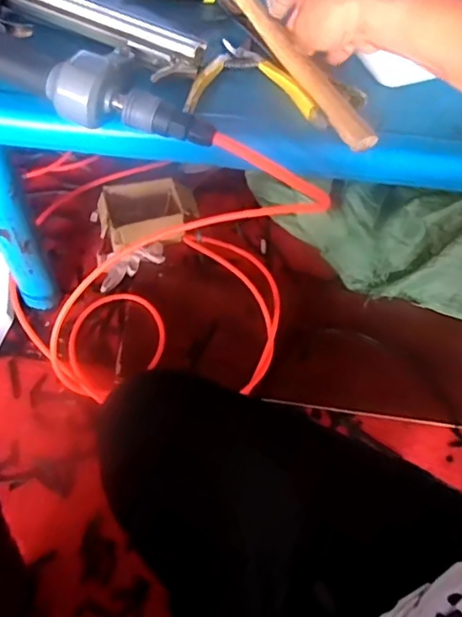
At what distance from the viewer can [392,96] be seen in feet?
1.638

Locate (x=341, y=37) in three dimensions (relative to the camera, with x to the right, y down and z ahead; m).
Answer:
(0.084, -0.208, 0.420)

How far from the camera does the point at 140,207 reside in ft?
3.187

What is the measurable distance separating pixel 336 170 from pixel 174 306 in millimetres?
499

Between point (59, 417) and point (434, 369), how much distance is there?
0.594 m

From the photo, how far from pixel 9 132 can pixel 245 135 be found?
204 millimetres

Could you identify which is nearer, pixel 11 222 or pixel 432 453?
pixel 11 222

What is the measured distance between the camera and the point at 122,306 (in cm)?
91.8

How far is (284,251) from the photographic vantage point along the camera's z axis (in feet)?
3.337

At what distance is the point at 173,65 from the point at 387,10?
0.176m

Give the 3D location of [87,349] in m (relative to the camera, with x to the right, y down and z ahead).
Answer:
(-0.232, 0.064, 0.879)

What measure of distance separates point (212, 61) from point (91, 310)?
520mm

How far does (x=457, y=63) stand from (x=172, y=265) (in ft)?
2.102

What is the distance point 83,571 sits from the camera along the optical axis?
73.7 centimetres

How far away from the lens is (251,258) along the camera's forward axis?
988 millimetres

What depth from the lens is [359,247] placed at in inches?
37.77

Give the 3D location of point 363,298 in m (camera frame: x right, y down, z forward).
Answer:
(0.222, -0.019, 0.947)

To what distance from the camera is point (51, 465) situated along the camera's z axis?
0.795 metres

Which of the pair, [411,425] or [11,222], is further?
[411,425]

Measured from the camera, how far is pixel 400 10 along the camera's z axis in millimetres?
377
